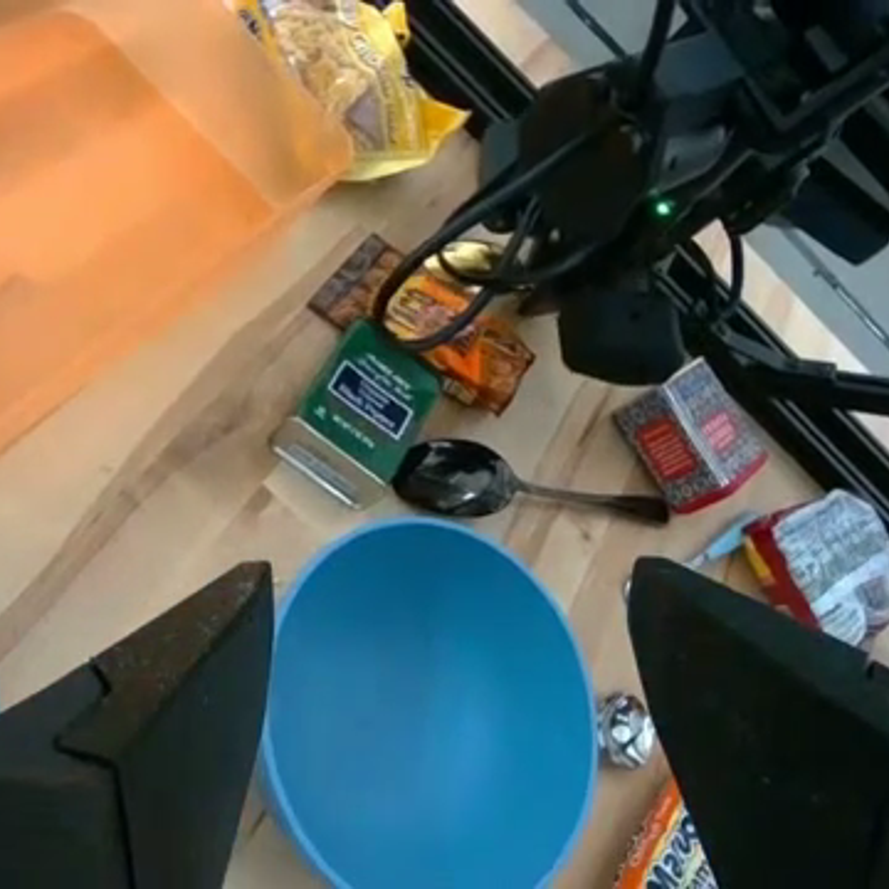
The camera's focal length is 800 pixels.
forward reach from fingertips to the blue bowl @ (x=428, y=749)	195 mm
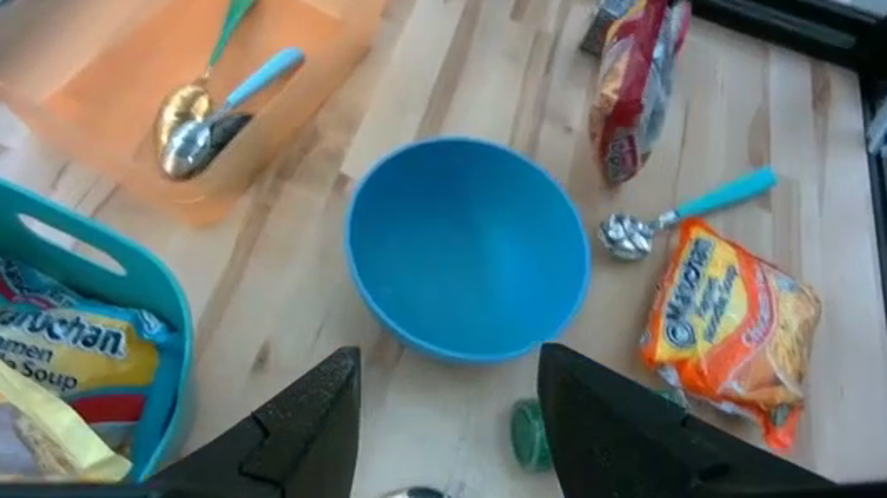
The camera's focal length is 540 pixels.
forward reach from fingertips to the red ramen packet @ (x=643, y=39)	272 mm
